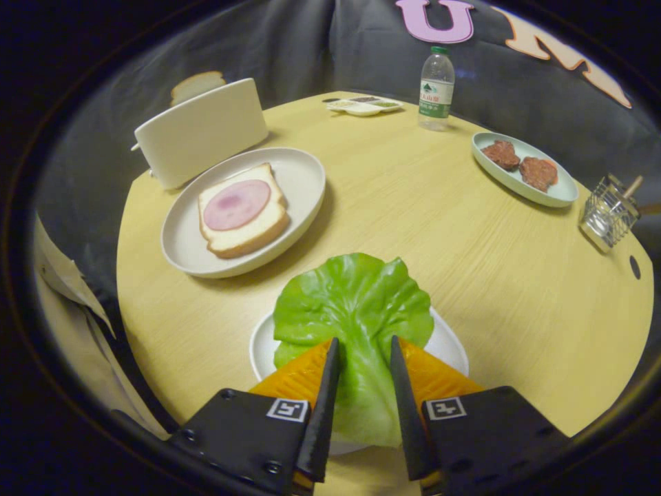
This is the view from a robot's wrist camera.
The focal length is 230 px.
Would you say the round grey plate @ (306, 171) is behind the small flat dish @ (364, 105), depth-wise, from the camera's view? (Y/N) N
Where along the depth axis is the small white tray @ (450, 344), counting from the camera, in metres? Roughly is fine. That's 0.13 metres.
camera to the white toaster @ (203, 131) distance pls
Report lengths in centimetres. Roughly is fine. 27 centimetres or so.
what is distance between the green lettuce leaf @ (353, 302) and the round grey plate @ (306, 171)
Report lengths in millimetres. My estimate is 194 millimetres.
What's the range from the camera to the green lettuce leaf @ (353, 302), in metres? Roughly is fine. Estimated at 0.15 metres.
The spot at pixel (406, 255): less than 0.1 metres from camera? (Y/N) N
